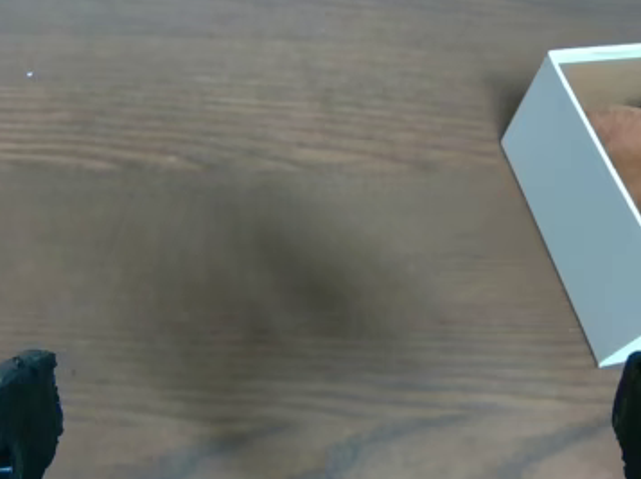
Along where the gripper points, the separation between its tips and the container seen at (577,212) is 25.8 cm.
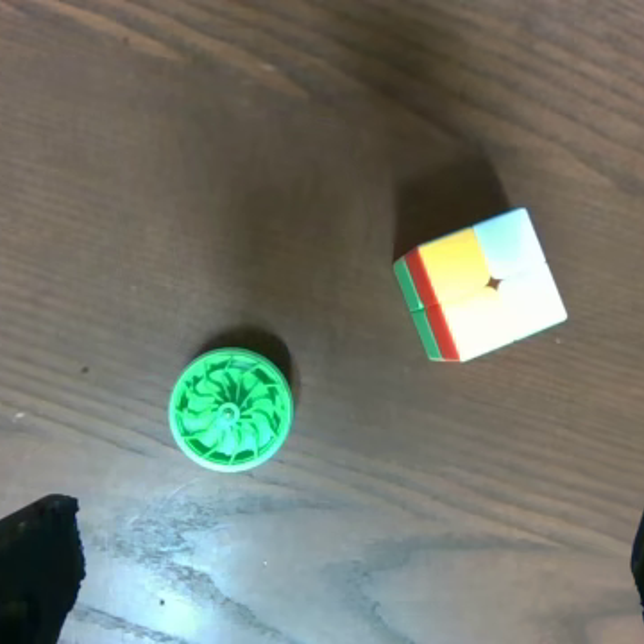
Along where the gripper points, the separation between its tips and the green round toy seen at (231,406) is 13.0 cm.
